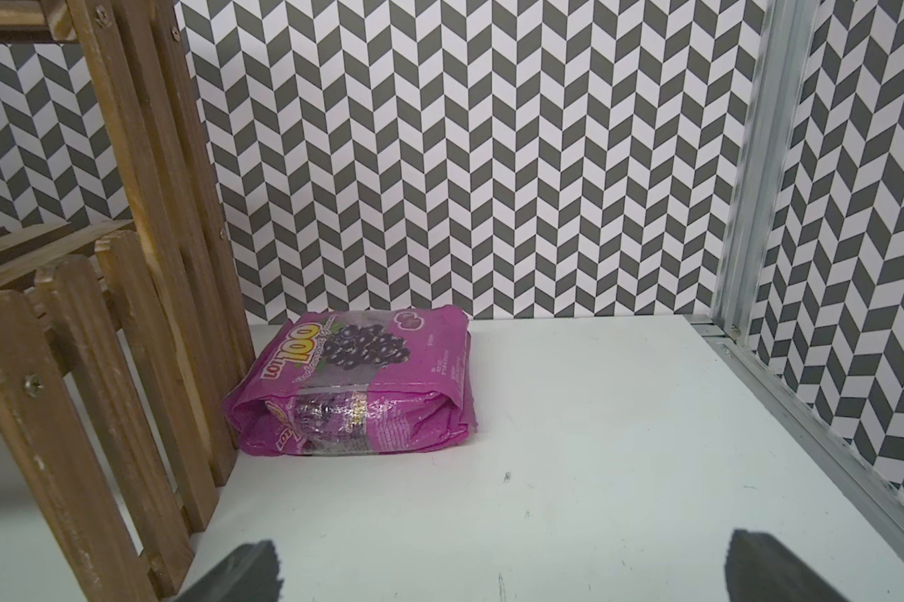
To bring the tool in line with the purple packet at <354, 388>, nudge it left.
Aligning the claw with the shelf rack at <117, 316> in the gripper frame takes 174 mm left and 21 mm down.
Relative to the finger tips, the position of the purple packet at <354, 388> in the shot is higher.
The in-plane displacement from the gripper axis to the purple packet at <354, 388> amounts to 85 mm left and 112 mm down.
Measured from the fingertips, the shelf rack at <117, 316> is 218 mm away.
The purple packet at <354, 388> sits 320 mm from the camera.
